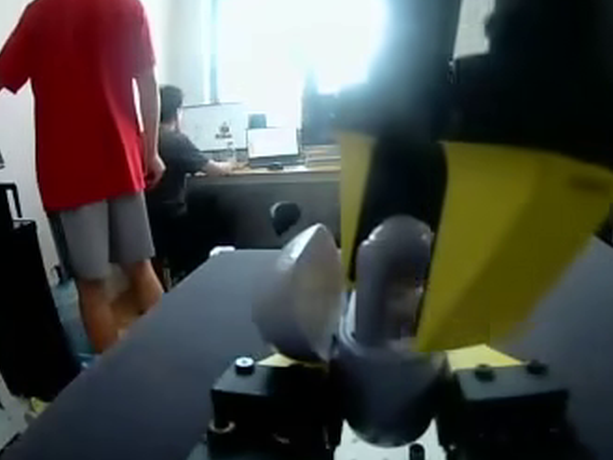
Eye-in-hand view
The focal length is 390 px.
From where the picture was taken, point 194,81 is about 295.3 cm away.
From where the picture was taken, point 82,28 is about 89.3 cm away.
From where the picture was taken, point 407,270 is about 8.0 cm away.
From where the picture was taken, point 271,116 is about 291.1 cm away.
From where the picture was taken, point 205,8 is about 276.4 cm away.
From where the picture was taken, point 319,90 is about 249.2 cm away.
